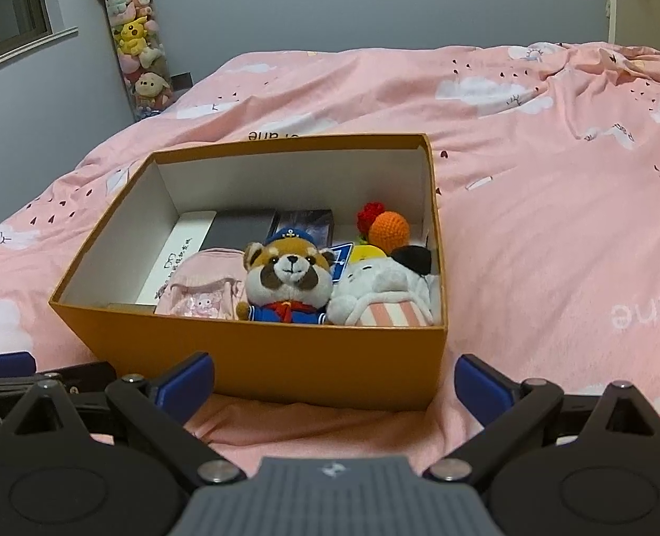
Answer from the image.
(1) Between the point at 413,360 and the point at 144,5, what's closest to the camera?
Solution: The point at 413,360.
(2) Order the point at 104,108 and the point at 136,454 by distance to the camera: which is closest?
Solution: The point at 136,454.
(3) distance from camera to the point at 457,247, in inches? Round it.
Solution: 13 inches.
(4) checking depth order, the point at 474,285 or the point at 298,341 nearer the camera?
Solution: The point at 298,341.
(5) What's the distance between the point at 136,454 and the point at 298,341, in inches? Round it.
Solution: 7 inches.
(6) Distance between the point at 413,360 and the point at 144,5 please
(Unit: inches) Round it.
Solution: 91 inches.
